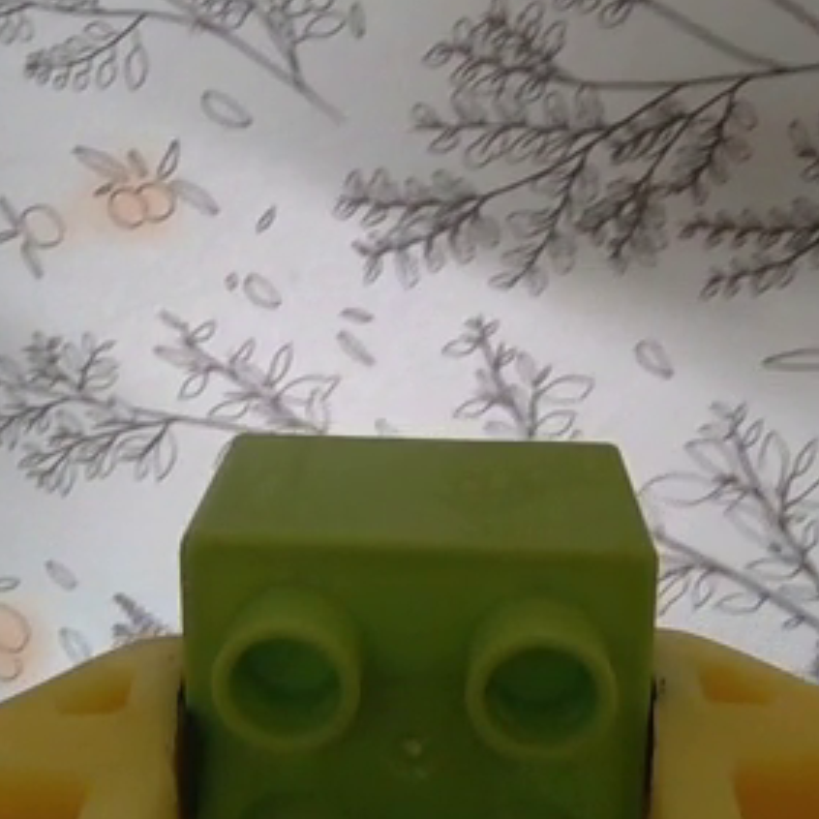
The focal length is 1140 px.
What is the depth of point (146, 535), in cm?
16.1
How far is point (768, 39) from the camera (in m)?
0.127
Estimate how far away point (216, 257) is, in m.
0.147
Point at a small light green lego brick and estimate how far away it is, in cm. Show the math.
Location: (422, 617)
Edge pixels: (186, 694), (648, 705)
Apparent size = sqrt((648 - 186)**2 + (705 - 694)**2) = 462 px
Real size ~ 3.1 cm
Distance from the camera = focal length * real size / apparent size = 1140 * 3.1 / 462 = 7.6 cm
